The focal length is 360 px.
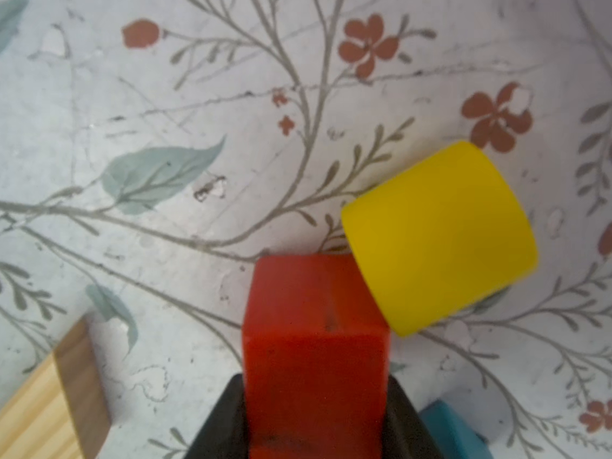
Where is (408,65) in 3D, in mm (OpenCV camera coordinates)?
(24, -36, 80)

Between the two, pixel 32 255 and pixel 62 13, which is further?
pixel 32 255

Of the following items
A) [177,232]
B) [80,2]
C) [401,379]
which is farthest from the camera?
[401,379]

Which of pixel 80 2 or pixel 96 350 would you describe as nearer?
pixel 80 2

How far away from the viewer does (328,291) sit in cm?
8.4

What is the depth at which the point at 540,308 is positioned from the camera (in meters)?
0.11

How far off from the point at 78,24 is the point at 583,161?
4.88 inches

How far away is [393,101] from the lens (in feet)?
0.27

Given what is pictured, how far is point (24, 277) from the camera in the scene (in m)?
0.10

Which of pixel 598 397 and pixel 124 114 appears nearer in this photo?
pixel 124 114

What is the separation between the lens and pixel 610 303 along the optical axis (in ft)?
0.35

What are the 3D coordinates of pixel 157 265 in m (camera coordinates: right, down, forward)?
(-0.040, 0.009, 0.100)

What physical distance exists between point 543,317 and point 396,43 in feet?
0.28

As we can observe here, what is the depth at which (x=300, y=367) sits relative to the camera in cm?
7.5

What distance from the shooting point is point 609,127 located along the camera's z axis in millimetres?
86

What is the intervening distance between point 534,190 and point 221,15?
87 mm

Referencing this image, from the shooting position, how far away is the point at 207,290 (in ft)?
0.34

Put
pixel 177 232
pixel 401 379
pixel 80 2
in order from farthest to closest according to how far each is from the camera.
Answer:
pixel 401 379 → pixel 177 232 → pixel 80 2

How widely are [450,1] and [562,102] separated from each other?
37 mm

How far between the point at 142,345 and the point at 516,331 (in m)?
0.11

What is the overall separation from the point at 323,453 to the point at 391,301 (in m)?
0.04

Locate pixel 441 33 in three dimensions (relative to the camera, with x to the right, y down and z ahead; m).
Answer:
(0.031, -0.042, 0.077)

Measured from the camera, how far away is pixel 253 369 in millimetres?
76
